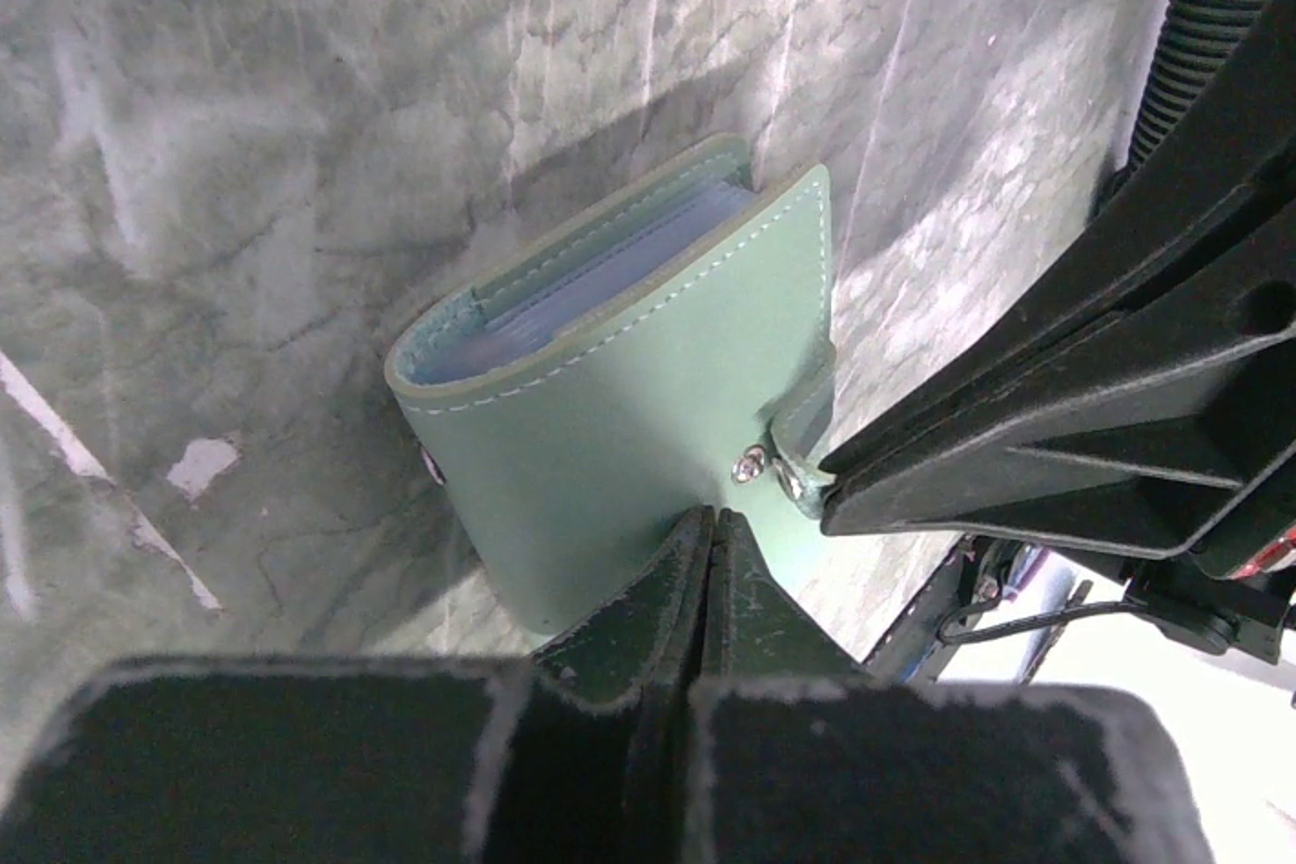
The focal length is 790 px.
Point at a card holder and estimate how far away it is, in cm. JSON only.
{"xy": [596, 372], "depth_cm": 11.0}
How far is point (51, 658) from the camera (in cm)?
8.9
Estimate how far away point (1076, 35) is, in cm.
24.8
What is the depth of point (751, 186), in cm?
14.9
